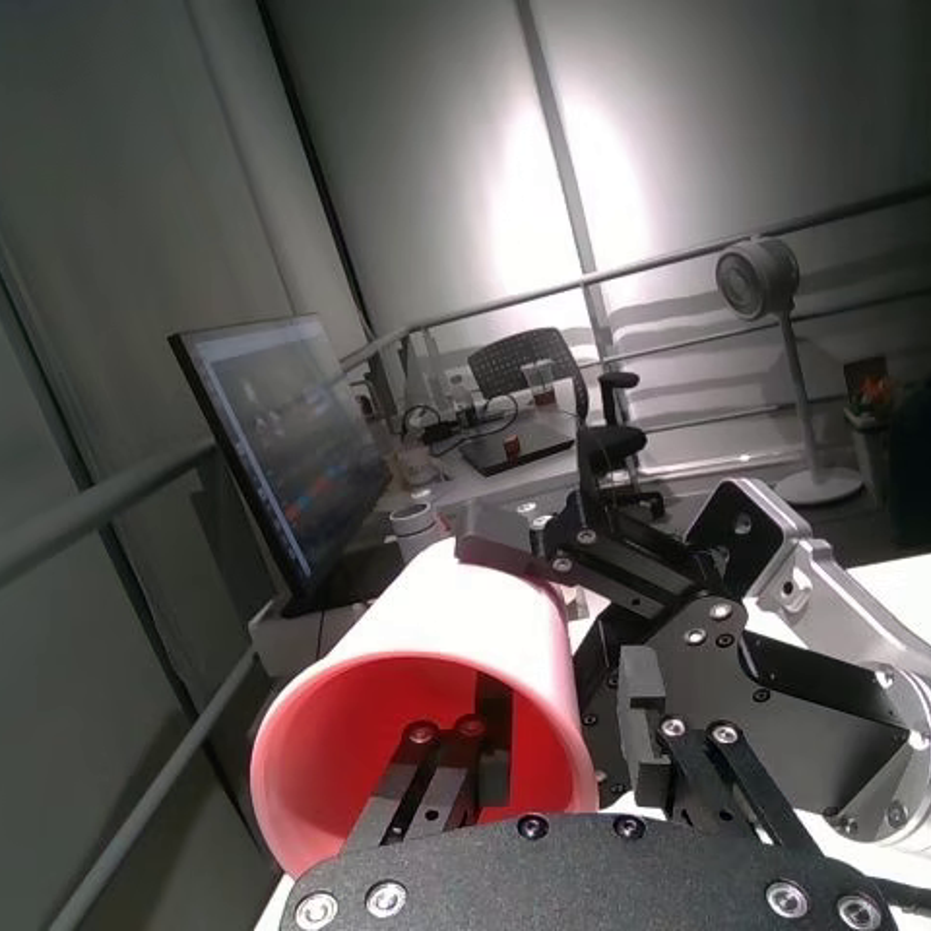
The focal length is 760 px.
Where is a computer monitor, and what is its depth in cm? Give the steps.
Pixel: (268, 383)
Endpoints: (242, 326), (346, 543)
Apparent size = sqrt((346 - 242)^2 + (543 - 326)^2) = 241 px
Physical size ≈ 35.7 cm
Distance from the camera = focal length * physical size / apparent size = 760 * 35.7 / 241 = 112.6 cm
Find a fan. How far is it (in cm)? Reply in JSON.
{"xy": [755, 272], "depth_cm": 261.4}
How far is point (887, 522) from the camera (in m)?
2.664
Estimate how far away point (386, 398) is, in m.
3.112
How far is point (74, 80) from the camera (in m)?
1.501
